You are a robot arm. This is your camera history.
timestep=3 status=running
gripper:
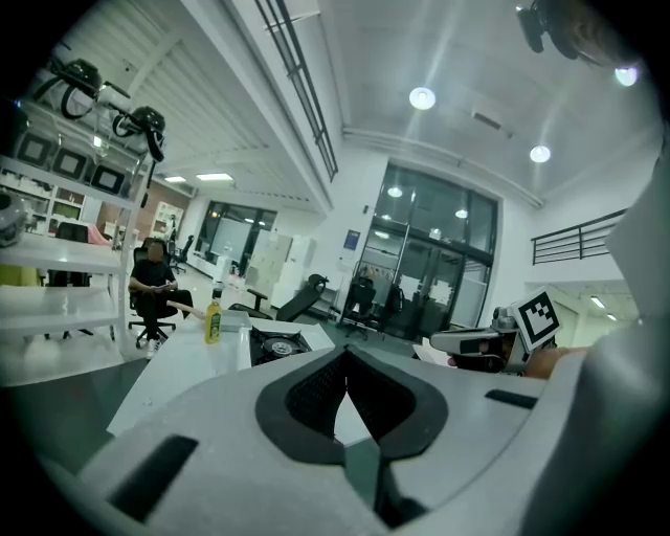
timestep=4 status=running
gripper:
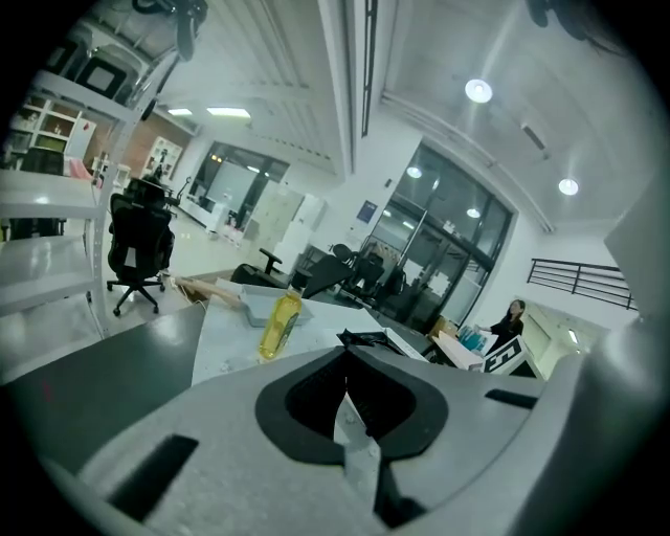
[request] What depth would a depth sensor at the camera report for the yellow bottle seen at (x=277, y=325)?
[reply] 28 centimeters.
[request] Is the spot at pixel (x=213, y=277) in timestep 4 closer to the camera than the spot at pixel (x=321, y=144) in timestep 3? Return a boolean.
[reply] True
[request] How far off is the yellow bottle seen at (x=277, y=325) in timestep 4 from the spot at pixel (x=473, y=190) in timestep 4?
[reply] 542 centimeters.
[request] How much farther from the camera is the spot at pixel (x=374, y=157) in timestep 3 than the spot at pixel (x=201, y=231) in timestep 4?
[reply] 69 centimeters.
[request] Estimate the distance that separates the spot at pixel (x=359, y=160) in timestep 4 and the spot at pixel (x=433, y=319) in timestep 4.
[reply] 432 centimeters.
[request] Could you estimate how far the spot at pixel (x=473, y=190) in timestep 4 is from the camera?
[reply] 338 centimeters.
